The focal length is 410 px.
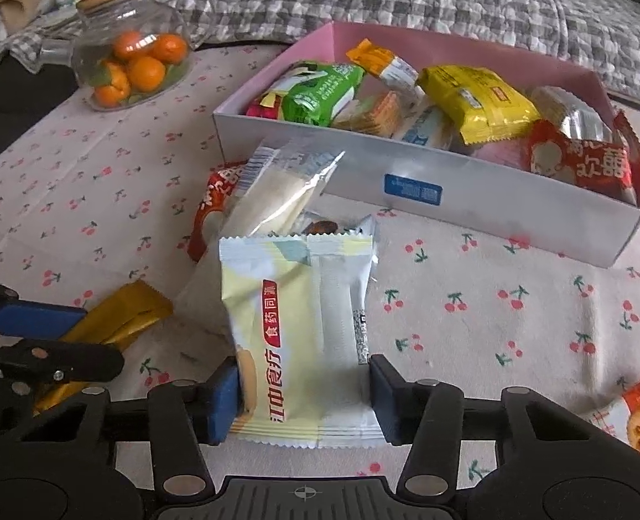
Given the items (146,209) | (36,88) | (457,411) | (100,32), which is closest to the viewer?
(457,411)

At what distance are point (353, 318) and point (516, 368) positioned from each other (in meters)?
0.084

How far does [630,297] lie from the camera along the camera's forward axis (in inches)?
6.97

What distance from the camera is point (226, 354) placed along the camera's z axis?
0.583 feet

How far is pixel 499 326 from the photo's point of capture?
176mm

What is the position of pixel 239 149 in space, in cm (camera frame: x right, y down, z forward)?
(-4.9, -6.8, 24.4)

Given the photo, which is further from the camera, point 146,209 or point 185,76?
point 185,76

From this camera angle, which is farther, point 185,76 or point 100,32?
point 185,76

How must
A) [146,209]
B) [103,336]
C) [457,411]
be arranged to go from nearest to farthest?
[457,411] → [103,336] → [146,209]

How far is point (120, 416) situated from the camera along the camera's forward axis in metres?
0.078

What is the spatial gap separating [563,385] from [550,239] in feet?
0.266

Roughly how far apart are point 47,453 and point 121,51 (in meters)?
0.414

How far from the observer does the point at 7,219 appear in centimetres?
27.5

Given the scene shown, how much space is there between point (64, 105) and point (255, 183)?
0.387 metres

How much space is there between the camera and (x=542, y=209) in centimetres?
18.7

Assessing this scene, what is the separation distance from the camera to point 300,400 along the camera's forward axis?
12.6 cm

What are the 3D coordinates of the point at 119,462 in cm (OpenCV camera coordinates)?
(-8.2, 8.3, 14.0)

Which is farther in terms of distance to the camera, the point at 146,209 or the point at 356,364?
the point at 146,209

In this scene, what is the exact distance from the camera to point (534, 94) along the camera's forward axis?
0.884 ft

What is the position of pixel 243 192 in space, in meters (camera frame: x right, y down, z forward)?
(-0.038, -0.033, 0.199)

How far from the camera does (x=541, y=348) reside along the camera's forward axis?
166 millimetres

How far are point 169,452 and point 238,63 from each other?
0.410 meters
